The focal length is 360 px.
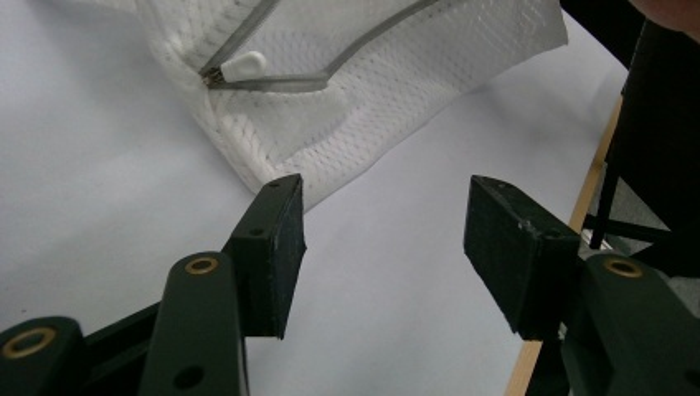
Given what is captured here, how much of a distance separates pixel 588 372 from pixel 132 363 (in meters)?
0.081

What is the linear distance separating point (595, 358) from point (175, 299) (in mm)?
76

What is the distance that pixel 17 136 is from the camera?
14.6 cm

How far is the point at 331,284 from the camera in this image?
0.567ft

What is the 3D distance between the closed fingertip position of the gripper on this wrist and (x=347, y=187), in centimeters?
8.7

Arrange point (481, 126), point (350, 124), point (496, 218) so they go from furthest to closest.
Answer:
point (481, 126)
point (350, 124)
point (496, 218)

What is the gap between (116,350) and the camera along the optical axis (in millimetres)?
63

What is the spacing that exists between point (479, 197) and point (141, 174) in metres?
0.143

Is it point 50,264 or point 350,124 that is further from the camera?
point 350,124

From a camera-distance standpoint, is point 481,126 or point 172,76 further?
point 481,126

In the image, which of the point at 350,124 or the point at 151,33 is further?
the point at 350,124

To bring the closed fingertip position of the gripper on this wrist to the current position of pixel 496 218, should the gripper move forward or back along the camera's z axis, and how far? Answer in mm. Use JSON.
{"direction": "back", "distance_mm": 22}

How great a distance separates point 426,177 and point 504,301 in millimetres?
144

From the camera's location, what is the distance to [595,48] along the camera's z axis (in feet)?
1.295

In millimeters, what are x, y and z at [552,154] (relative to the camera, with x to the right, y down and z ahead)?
(162, -35, 286)

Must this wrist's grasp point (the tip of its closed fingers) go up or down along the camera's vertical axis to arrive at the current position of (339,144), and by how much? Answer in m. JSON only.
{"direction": "up", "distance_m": 0.033}

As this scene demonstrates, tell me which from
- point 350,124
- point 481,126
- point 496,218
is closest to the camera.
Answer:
point 496,218

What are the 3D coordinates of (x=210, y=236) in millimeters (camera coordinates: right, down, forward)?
(-63, 17, 160)

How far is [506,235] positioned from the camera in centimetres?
8.4

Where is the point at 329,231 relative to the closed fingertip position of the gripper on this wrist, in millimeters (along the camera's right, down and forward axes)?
(-21, 15, 72)

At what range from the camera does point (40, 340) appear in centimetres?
5.3

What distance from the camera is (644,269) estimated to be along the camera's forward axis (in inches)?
2.70

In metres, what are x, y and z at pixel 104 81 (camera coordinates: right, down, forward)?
(-0.117, -0.056, 0.170)

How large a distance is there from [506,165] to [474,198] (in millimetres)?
175

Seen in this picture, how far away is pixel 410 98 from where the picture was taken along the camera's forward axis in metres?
0.240

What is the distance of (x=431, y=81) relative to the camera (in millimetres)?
251
